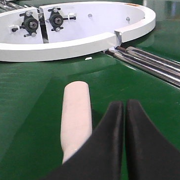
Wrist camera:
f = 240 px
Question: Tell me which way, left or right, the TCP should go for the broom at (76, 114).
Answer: left

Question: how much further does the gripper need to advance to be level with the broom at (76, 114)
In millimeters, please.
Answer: 161 mm

